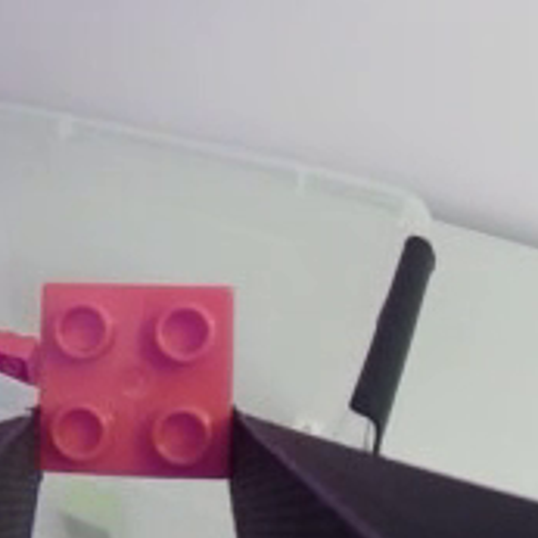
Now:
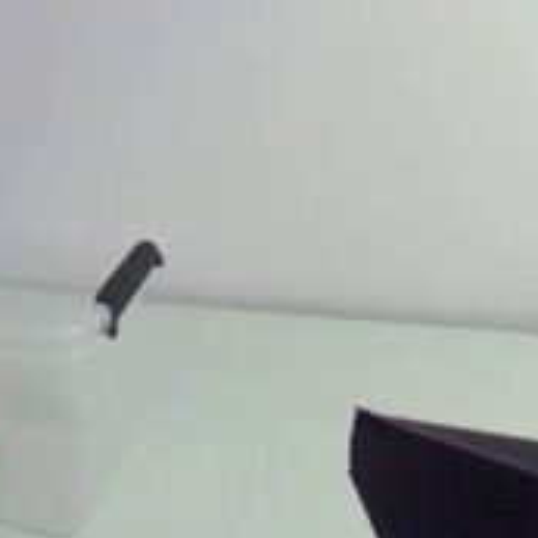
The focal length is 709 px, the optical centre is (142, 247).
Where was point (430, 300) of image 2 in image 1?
out of view
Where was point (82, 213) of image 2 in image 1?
[279, 75]
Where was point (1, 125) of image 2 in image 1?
out of view
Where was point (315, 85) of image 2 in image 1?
out of view
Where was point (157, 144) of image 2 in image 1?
[393, 3]
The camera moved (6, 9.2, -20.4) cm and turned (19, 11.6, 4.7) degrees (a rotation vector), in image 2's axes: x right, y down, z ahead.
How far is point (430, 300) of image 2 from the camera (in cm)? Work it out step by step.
In image 1: out of view, so can't triangulate
Depth ≈ 74.6 cm
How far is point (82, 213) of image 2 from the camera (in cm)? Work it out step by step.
In image 1: (279, 75)
Lens distortion: too large to triangulate
Depth ≈ 82.7 cm
